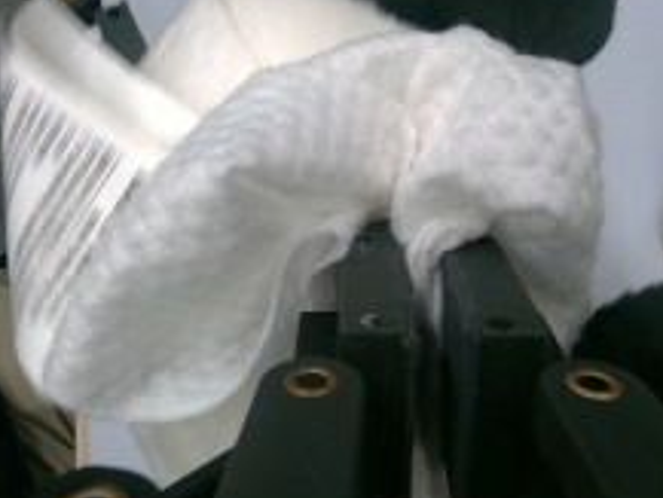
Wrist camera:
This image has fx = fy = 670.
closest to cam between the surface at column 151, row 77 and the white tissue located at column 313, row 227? The white tissue located at column 313, row 227 is the nearer one.
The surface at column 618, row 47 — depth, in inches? I'd say 15.4 inches.
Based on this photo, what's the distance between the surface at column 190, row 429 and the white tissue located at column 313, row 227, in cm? Around 4.6 centimeters, point to point.
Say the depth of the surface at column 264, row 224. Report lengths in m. Maybe 0.098 meters.
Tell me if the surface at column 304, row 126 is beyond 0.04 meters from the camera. Yes
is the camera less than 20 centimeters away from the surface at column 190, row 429 Yes
